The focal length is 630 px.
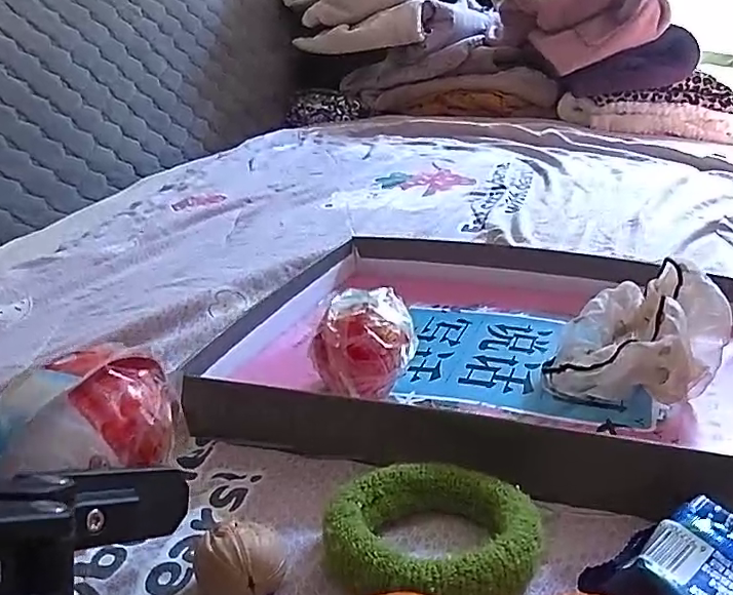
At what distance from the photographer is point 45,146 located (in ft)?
2.809

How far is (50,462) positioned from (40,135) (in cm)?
87.2

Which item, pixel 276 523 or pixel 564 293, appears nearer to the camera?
pixel 276 523

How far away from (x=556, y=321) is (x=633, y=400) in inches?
3.81

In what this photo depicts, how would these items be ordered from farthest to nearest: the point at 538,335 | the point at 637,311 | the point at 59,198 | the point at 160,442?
1. the point at 59,198
2. the point at 538,335
3. the point at 637,311
4. the point at 160,442

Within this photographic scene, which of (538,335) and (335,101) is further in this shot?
(335,101)

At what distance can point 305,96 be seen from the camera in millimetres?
1456

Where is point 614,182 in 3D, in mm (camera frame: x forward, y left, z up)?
(702, -284, 150)

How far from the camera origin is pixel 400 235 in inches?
22.27

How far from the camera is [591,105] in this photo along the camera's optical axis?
119.9cm

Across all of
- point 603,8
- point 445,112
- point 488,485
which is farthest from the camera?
point 445,112

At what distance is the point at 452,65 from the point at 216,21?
1.656 ft

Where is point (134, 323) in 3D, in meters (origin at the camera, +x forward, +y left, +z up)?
(0.417, 0.159, -0.011)

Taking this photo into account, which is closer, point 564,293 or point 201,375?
point 201,375

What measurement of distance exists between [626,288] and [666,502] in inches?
5.51

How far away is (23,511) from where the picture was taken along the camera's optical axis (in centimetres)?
9.0

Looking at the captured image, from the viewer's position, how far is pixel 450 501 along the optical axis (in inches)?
8.96

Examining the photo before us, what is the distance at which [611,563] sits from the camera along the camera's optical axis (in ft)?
0.587

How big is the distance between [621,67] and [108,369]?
124.3cm

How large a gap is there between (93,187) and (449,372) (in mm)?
809

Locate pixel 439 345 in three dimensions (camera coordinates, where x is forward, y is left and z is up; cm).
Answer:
(36.6, -4.2, -2.8)

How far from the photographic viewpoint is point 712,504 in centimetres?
19.1

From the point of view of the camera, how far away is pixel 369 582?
18.0 centimetres
